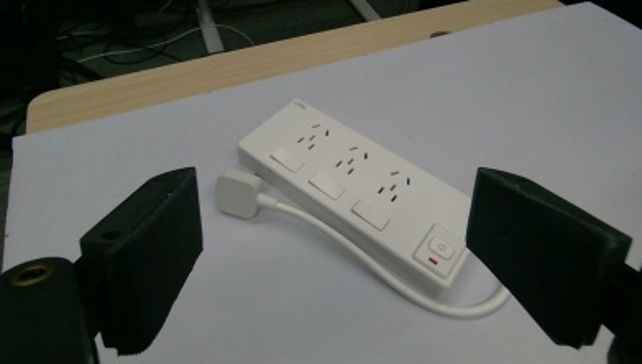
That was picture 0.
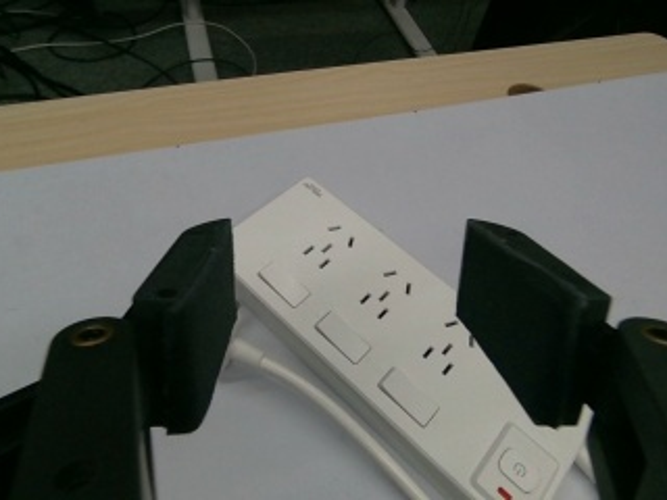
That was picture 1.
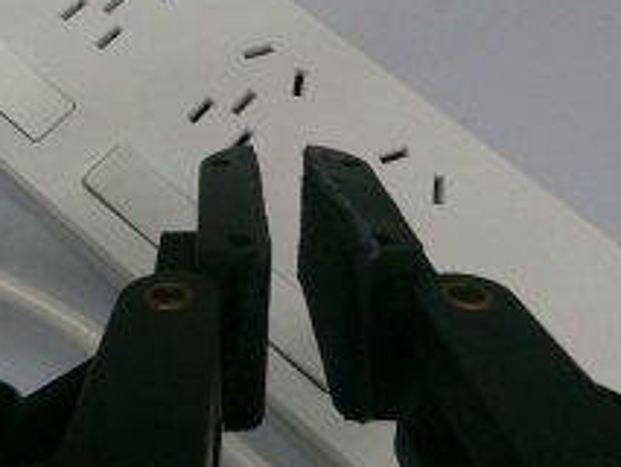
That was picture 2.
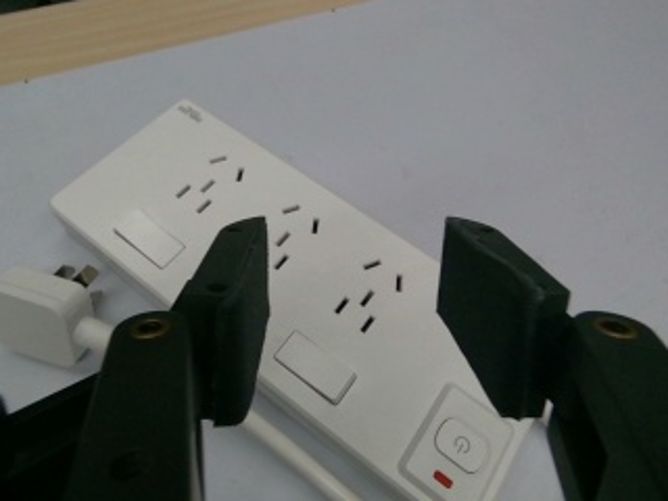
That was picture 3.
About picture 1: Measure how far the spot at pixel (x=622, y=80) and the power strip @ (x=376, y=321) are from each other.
396mm

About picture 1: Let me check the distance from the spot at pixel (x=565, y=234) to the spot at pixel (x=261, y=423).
250mm

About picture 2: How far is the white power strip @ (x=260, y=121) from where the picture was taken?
155mm

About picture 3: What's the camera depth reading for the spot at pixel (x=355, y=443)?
157mm

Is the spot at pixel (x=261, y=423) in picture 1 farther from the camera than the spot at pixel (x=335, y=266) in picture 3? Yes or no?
Yes

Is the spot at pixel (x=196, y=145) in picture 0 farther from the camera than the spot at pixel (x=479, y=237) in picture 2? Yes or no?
Yes

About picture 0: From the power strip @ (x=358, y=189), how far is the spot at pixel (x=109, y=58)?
1601mm

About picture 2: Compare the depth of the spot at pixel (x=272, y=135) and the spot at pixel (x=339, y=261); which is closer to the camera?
The spot at pixel (x=339, y=261)

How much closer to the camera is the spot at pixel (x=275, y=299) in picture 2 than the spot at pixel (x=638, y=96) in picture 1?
304mm

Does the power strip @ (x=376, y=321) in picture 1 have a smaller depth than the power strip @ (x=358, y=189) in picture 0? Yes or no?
Yes

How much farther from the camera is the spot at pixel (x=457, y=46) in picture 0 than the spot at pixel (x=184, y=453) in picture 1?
253mm

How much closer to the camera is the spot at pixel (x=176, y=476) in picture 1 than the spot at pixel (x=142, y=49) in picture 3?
87mm

